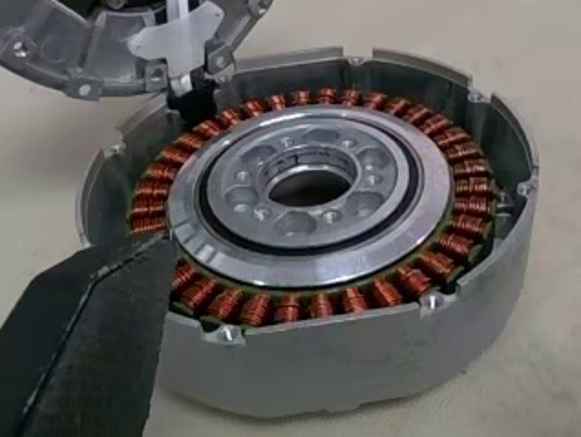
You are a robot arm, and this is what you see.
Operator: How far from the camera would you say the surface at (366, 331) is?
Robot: 4.7 inches
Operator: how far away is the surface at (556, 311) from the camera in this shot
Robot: 5.6 inches
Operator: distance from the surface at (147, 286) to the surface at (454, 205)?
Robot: 2.9 inches
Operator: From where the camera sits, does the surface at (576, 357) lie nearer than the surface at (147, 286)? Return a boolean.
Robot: False
